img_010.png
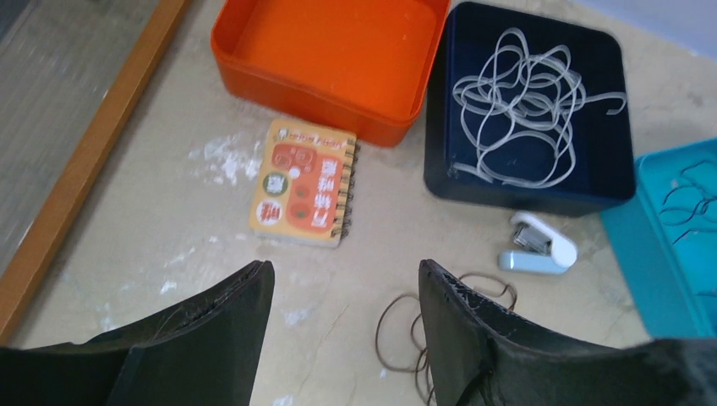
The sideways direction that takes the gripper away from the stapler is left.
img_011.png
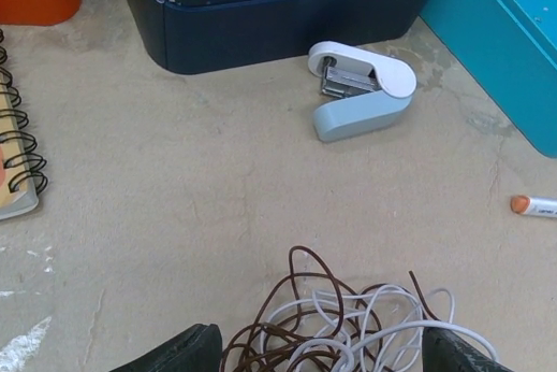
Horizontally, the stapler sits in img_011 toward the right.
